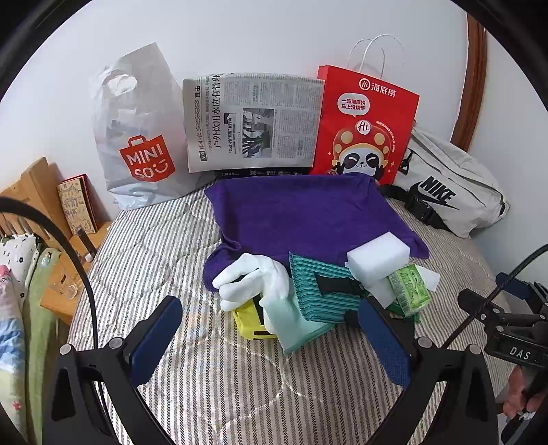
Query: Judging from the image, how far is the green tissue pack at (409,288) from pixel (290,355)?
(A) 19 centimetres (B) 34 centimetres (C) 62 centimetres
Result: A
Query: If I drew a straight line from pixel (172,400) to the striped bedsheet at (223,377), how long would it be?
(A) 7 centimetres (B) 10 centimetres
Result: A
Query: Tell me how far into the scene the red paper bag at (363,127) sits, measured from the camera.
(A) 71 centimetres (B) 38 centimetres (C) 20 centimetres
Result: B
Query: I want the one farther from the camera, the green tissue pack at (409,288) or the striped bedsheet at (223,377).
(A) the striped bedsheet (B) the green tissue pack
Result: B
Query: Tell me how far into the scene the white-and-mint glove at (260,284) sits, measured from the camera.
(A) 174 centimetres (B) 87 centimetres (C) 22 centimetres (D) 44 centimetres
Result: C
Query: The newspaper at (250,120) vs the white sponge block at (378,257), which is nearer the lens?
(A) the newspaper (B) the white sponge block
Result: B
